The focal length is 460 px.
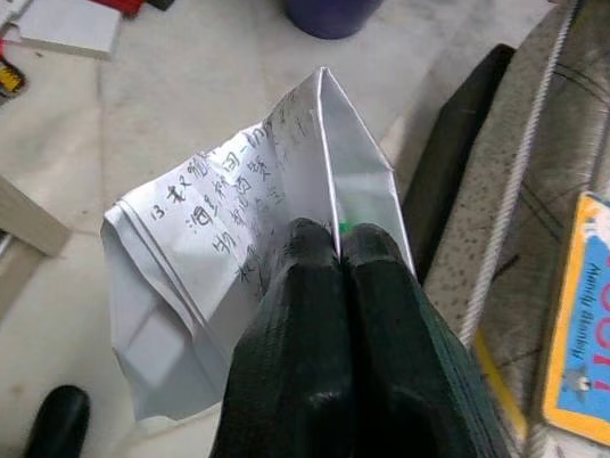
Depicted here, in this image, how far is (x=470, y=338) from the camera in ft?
1.272

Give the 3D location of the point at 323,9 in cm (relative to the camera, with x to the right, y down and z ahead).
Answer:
(3.4, -39.5, 82.1)

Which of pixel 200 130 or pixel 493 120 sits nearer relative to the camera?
pixel 493 120

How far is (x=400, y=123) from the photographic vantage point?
880 mm

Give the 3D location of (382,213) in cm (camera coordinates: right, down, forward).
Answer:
(2.2, -0.4, 13.0)

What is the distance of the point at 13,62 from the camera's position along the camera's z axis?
794mm

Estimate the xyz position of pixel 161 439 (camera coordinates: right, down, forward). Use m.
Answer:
(-0.208, 0.303, 0.658)

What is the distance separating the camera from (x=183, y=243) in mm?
119

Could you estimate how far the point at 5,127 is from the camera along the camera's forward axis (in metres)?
0.749

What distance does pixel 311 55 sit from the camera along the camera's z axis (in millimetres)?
890

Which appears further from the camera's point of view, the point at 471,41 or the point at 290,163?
the point at 471,41

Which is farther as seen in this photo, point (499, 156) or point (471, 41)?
point (471, 41)

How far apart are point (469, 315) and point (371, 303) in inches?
14.33

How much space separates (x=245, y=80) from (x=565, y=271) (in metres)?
0.672

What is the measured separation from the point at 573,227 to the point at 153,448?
0.607m

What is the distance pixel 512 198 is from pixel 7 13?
820mm

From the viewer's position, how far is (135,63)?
2.699 ft

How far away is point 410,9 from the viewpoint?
0.952 m

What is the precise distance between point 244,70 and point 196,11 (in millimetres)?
153

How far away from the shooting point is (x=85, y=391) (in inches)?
26.12

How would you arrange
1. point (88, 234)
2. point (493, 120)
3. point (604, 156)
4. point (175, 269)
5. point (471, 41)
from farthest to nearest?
point (471, 41) → point (88, 234) → point (493, 120) → point (604, 156) → point (175, 269)

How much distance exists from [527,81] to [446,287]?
10.21 inches

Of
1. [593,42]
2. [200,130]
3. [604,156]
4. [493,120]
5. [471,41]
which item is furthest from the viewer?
[471,41]
